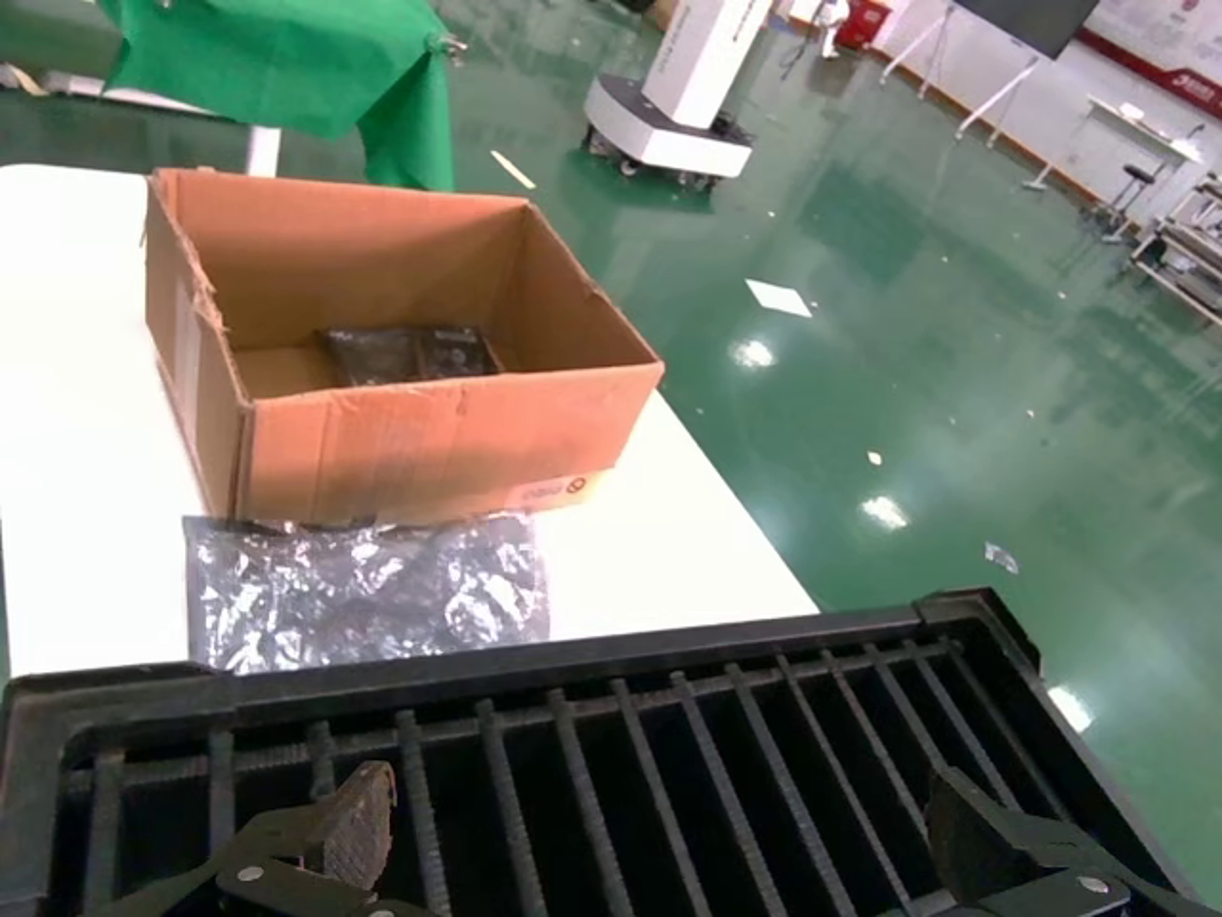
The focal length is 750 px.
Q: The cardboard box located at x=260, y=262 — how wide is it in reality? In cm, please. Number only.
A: 38.0
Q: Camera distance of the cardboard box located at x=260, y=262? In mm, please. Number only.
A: 607
